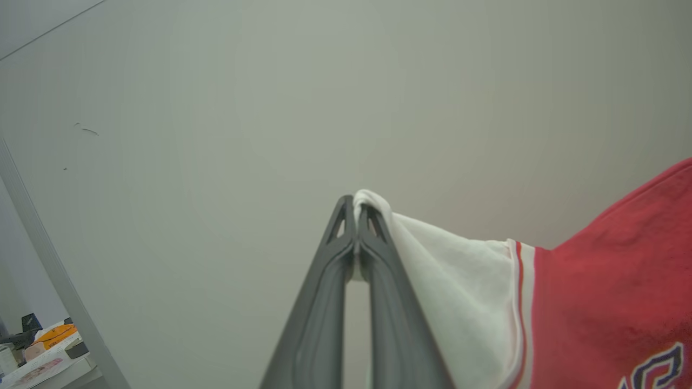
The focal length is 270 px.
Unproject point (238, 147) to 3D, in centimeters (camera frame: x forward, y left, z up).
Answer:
(34.1, 13.9, 5.0)

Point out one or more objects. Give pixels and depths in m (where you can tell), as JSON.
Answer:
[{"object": "cluttered bench", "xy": [81, 373]}, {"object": "garment", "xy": [594, 302]}, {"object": "pale wall", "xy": [216, 108], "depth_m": 0.342}]

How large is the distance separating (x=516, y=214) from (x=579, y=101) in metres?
0.198

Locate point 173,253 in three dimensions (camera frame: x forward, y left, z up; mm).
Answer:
(383, 253, -99)

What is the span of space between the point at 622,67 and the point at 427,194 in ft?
1.254

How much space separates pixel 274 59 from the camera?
33.7 cm

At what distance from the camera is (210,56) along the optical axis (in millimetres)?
344

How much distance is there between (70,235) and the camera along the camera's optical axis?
0.422m

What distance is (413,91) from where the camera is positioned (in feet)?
1.089

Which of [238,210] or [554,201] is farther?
[554,201]

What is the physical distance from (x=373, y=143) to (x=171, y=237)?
318 millimetres

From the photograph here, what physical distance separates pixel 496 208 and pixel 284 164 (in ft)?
0.952

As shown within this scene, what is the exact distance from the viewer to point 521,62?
1.213 ft

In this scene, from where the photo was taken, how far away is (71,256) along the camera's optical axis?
427mm

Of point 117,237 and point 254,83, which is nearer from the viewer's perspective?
point 254,83

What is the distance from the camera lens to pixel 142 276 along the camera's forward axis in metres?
0.414

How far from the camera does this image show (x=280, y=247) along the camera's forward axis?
0.342m
